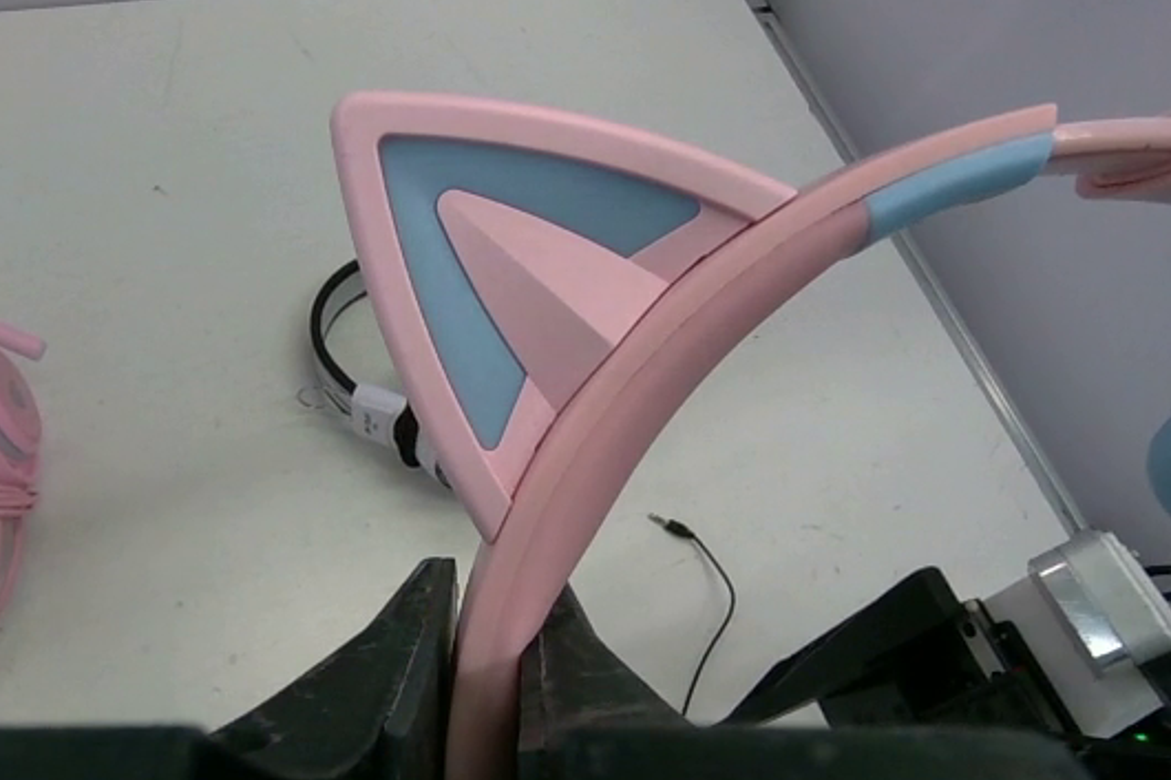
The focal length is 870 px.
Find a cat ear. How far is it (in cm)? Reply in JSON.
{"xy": [522, 233], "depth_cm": 9.8}
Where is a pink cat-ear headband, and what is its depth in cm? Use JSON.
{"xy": [566, 266], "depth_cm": 9.9}
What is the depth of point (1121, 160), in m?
0.103
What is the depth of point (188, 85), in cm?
63.2
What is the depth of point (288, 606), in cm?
52.4
